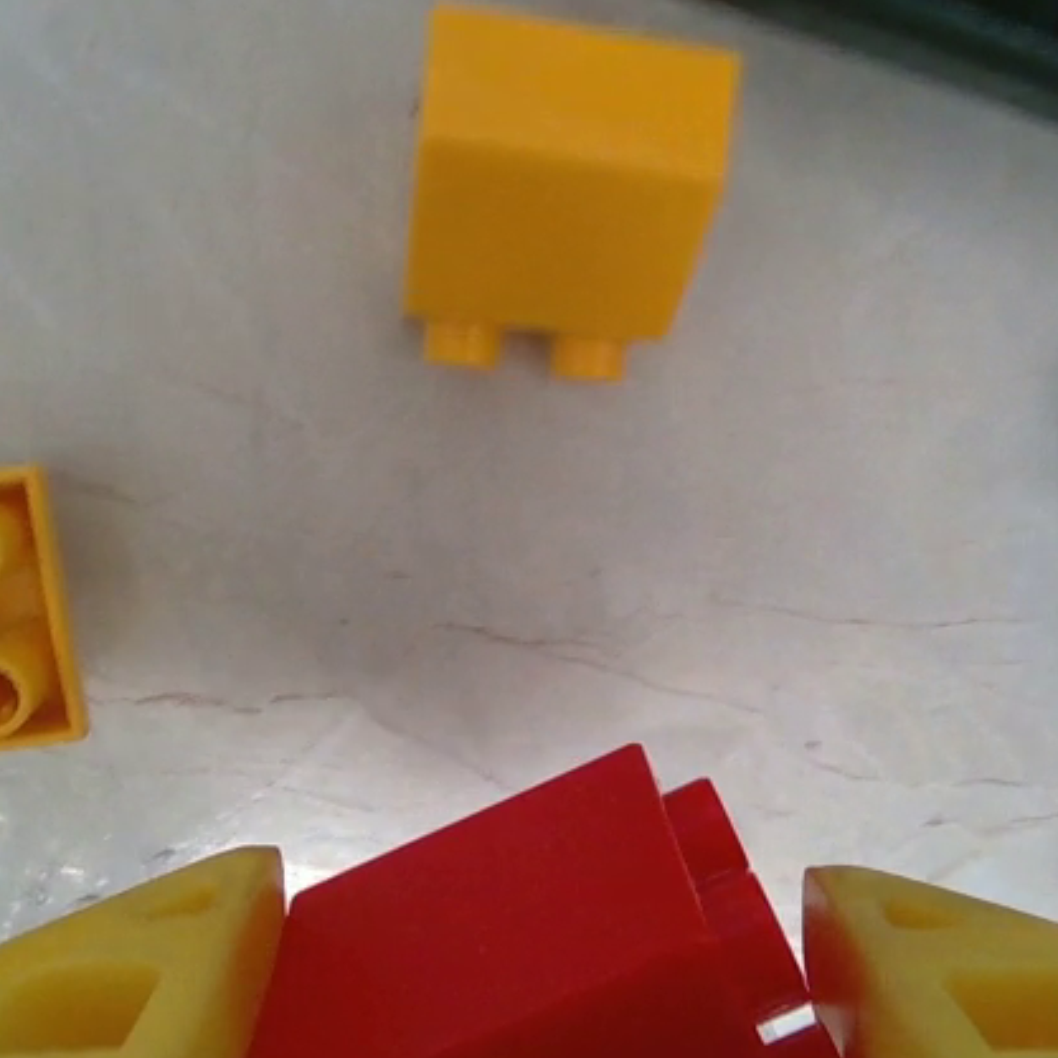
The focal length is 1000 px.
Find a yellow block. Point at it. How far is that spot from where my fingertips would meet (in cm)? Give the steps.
Where the fingertips would meet: pixel (554, 918), depth: about 9.3 cm
Yellow block: pixel (574, 143), depth: about 9.8 cm
Forward = object depth - fingertip depth = 9.8 - 9.3 = 0.5 cm
Right of the fingertips: about 0.2 cm
Down from the fingertips: about -7.4 cm
Total distance = sqrt(forward^2 + right^2 + down^2) = sqrt(0.5^2 + 0.2^2 + (-7.4)^2) = 7.4 cm
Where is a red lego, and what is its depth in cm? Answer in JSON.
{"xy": [556, 970], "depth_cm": 7.3}
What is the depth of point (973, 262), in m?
0.14
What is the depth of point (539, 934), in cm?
7.8
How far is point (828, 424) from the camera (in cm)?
14.1
